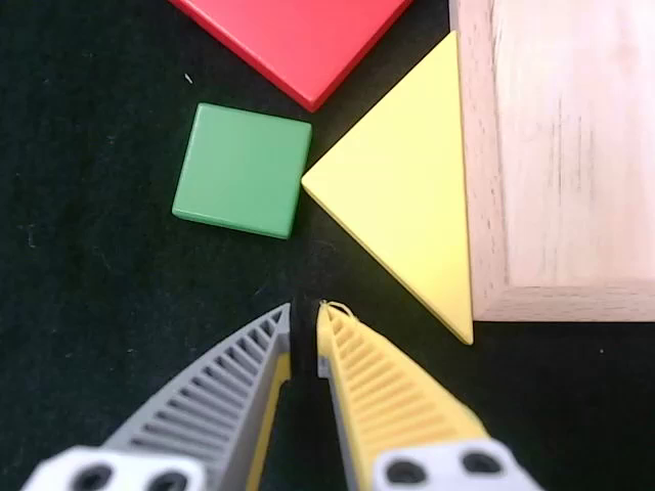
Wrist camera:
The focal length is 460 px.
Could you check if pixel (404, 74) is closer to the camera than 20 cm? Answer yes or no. yes
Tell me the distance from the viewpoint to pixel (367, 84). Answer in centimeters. 14.5 cm
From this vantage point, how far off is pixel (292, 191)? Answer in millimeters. 136 mm
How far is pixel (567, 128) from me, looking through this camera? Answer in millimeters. 142 mm
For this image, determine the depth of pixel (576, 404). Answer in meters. 0.133 m
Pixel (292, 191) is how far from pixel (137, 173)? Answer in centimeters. 4.8 cm
